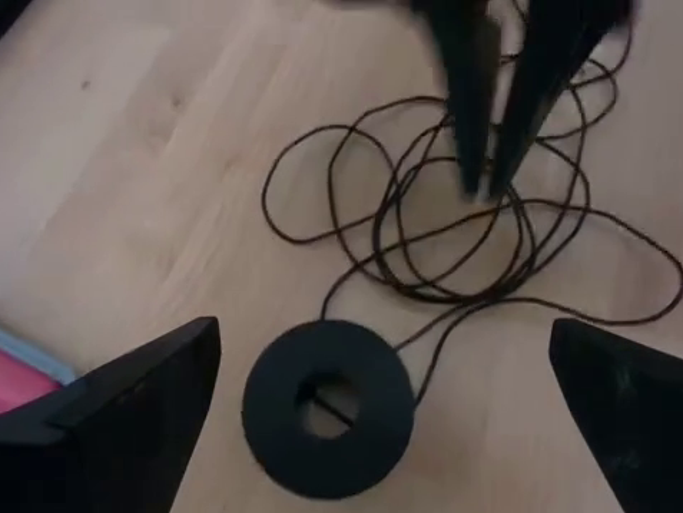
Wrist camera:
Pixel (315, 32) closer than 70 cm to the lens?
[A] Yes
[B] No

[A]

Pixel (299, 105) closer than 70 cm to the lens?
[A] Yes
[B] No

[A]

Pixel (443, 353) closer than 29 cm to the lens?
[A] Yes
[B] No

[A]

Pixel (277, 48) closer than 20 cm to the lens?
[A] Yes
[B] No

[B]

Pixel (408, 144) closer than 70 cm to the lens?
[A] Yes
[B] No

[A]

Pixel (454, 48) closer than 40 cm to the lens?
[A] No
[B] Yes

[B]

